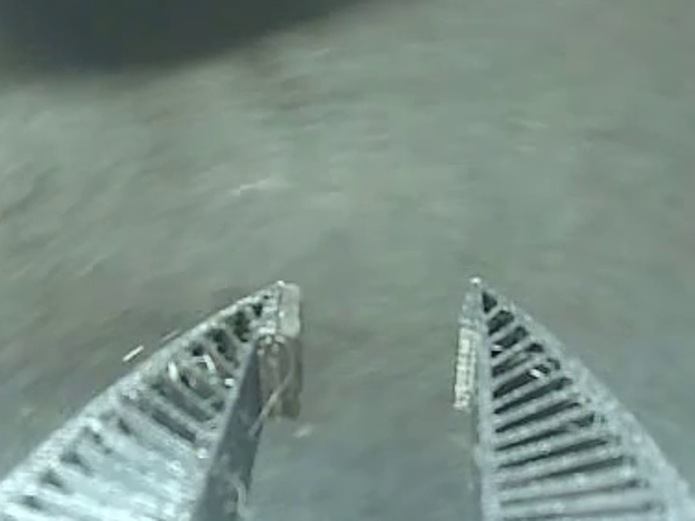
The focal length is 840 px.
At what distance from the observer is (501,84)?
17.5 cm

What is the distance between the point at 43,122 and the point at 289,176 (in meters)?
0.051

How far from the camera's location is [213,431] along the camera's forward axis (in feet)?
0.339

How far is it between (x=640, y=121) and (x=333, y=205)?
0.068 metres

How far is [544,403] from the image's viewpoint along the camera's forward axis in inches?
4.20

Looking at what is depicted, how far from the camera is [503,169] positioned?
0.171 m

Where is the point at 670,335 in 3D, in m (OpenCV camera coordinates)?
(0.062, 0.014, 0.168)

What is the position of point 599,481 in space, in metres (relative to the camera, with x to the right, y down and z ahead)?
(0.027, 0.024, 0.095)

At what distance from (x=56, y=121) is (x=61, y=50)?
0.015m

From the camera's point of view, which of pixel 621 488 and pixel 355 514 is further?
pixel 355 514

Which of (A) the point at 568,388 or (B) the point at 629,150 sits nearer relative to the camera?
(A) the point at 568,388

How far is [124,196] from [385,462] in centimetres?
7.1

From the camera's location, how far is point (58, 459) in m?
0.095

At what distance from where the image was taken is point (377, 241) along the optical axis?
16.6 centimetres

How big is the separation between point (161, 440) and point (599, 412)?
5.2 centimetres

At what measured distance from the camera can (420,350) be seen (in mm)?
162

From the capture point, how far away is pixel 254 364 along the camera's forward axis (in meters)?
0.121

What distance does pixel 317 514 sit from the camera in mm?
154

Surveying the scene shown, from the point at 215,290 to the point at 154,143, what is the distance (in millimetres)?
33

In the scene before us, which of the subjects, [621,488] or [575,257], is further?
[575,257]

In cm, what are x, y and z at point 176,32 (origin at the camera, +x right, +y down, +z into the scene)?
(-3.6, -4.7, 17.0)
